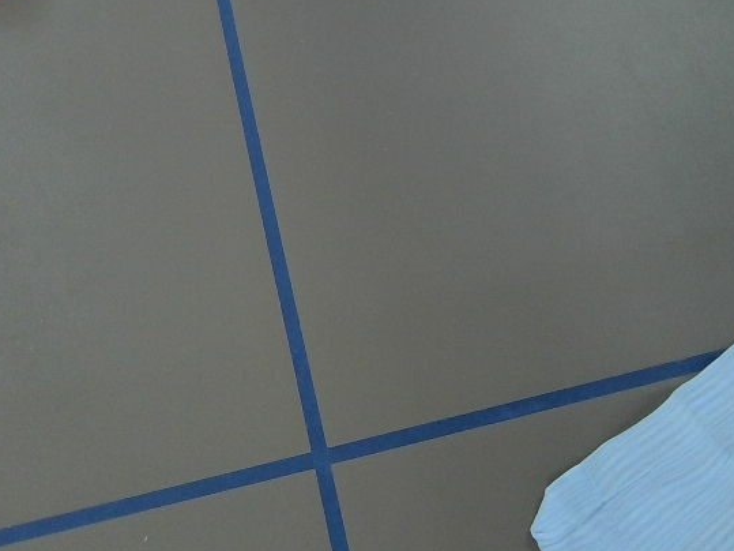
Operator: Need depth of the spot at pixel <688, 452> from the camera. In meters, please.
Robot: about 0.381 m
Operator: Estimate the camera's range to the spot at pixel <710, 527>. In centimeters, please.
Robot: about 37.1 cm
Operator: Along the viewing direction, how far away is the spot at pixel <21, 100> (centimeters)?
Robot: about 46.0 cm
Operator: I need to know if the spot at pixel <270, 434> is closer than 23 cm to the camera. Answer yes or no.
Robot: no
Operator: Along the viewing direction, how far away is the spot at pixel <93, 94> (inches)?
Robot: about 18.1 in
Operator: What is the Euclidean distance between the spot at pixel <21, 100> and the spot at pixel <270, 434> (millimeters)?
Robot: about 306 mm
